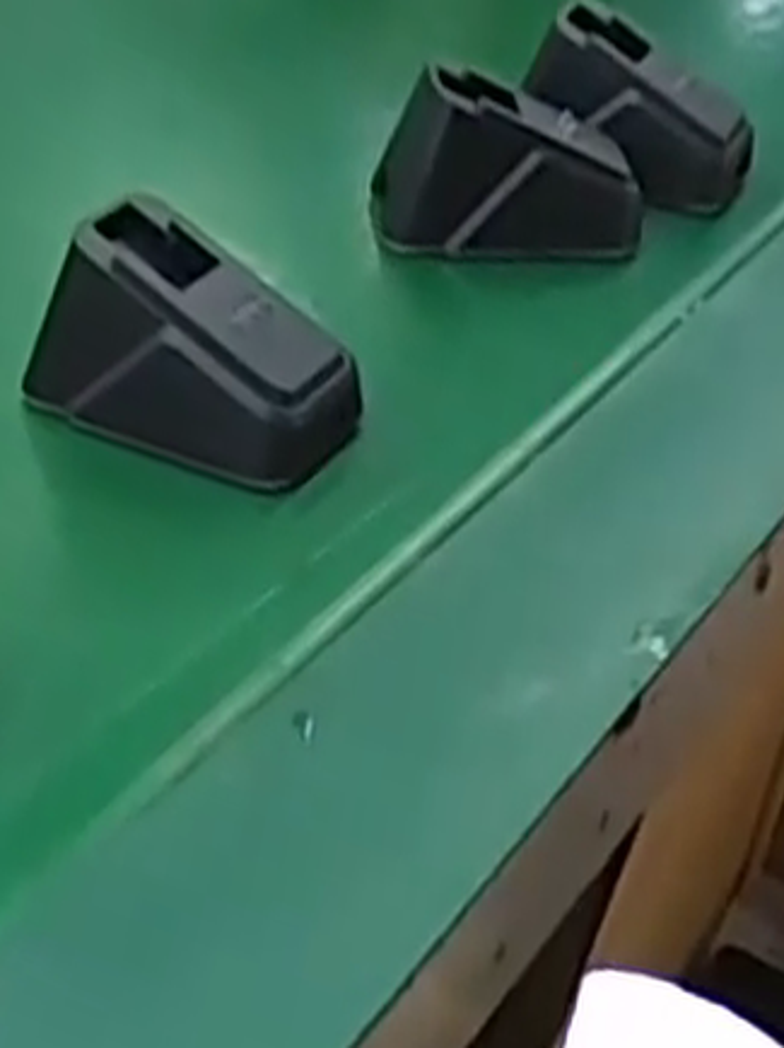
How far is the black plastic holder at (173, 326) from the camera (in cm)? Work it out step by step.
Opposite edges: (52, 293), (362, 403)
Actual span ≈ 7.1 cm
Span in pixels = √((362 − 52)² + (403 − 293)²) = 329 px
Focal length ≈ 1750 px
Depth = focal length × actual span ÷ span in pixels = 1750 × 7.1 ÷ 329 = 37.8 cm
